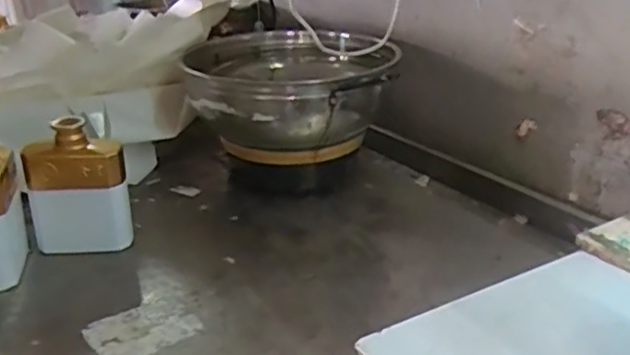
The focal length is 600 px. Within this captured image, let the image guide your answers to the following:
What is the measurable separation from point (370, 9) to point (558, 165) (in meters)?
0.471

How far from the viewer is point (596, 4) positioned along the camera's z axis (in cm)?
68.0

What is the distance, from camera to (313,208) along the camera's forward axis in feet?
2.719

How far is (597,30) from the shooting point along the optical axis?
68.8cm

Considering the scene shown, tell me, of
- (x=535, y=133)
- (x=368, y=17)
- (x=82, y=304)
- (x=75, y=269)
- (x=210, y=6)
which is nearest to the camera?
(x=82, y=304)

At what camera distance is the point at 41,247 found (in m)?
0.764

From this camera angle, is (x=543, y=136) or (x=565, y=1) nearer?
(x=565, y=1)

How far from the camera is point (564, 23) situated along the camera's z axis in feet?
2.362

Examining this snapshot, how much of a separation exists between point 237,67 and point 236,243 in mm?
303

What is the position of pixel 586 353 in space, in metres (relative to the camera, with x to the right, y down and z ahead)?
(0.179, 0.116, 0.397)

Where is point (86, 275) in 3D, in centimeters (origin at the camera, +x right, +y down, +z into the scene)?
(-27.0, 11.5, 71.2)

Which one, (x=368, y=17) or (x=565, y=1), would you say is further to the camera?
(x=368, y=17)

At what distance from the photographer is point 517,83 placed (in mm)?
793

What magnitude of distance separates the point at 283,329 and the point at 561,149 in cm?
43.5

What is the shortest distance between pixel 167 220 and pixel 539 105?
20.21 inches

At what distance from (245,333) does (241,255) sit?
0.515ft

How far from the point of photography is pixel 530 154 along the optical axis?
81.6 cm

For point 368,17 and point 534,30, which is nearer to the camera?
point 534,30

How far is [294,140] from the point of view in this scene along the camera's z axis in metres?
0.793

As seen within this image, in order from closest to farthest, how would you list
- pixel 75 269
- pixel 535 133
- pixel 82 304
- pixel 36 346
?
pixel 36 346 < pixel 82 304 < pixel 75 269 < pixel 535 133

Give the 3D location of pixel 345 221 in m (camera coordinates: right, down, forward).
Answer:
(0.040, 0.059, 0.806)

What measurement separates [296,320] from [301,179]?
0.905ft

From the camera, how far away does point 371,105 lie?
2.591 feet
